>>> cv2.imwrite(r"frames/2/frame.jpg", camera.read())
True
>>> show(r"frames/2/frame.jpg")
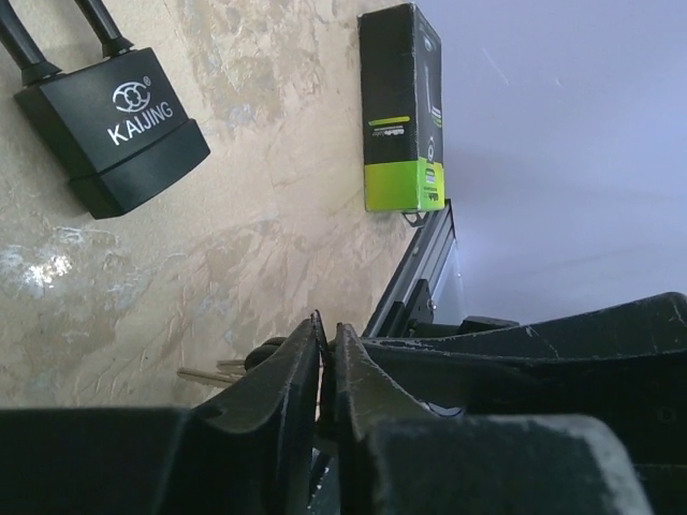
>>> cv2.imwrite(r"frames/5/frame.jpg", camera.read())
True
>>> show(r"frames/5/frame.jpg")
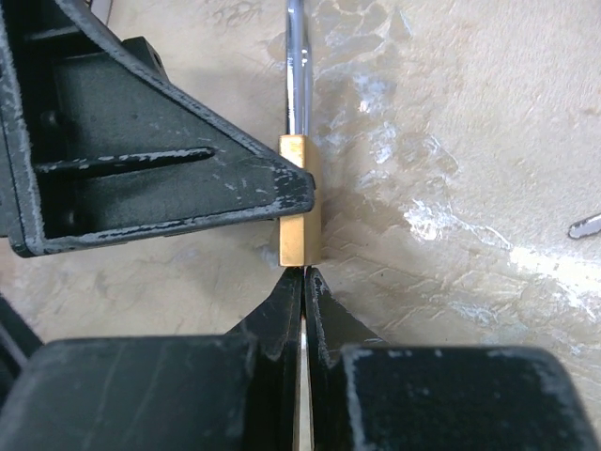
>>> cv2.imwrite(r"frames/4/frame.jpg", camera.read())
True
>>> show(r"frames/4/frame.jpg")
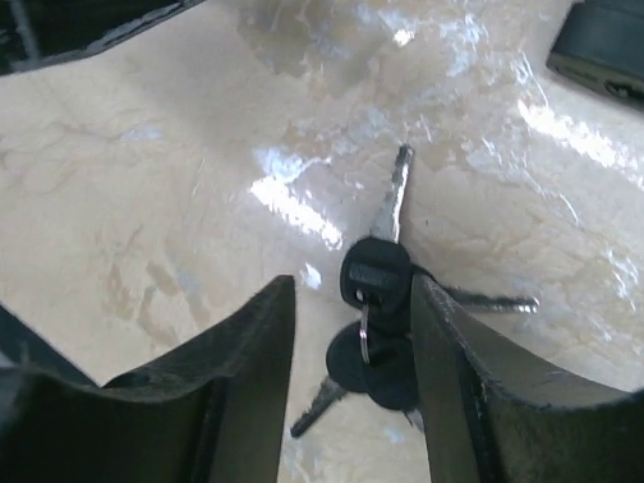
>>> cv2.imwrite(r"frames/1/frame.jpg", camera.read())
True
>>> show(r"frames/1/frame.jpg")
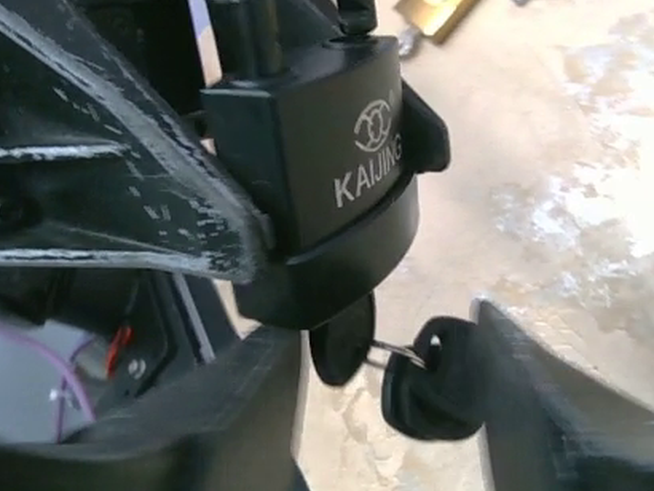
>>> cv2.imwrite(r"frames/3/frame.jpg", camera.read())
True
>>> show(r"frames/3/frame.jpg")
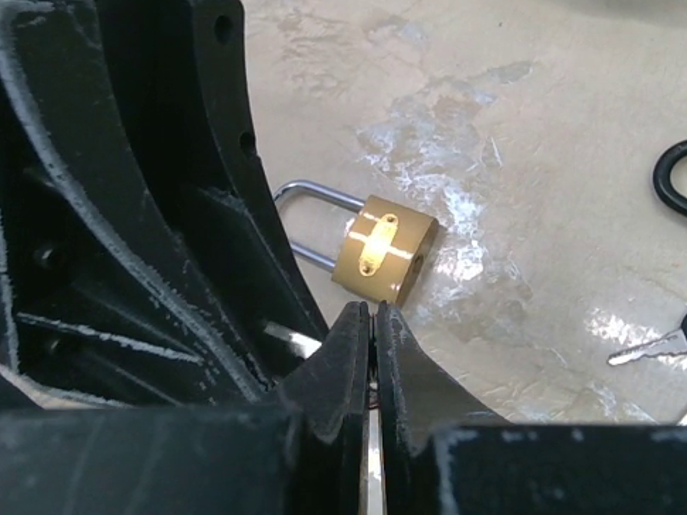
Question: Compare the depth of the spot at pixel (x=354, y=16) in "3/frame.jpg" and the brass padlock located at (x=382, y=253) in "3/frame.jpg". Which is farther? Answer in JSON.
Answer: {"result": "spot at pixel (x=354, y=16) in \"3/frame.jpg\""}

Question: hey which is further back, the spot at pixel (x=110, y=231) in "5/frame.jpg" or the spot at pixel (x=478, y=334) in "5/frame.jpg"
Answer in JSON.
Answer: {"result": "spot at pixel (x=478, y=334) in \"5/frame.jpg\""}

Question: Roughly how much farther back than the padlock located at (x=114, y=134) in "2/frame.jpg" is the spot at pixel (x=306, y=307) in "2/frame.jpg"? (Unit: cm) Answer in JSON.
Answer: {"result_cm": 16.6}

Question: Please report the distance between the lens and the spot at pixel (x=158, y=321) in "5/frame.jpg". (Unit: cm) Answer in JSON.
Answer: {"result_cm": 23.7}

